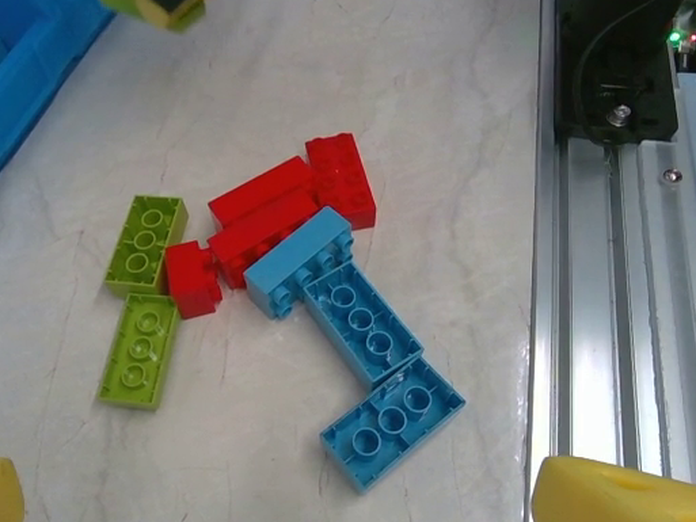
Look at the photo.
1. If a pointer moved straight across the picture from left to right, would it pass the green lego located at [139, 358] before the light blue lego located at [316, 248]?
yes
2. Reading the image from its left edge, does the light blue brick located at [371, 338] come later than the green lego located at [139, 358]?
yes
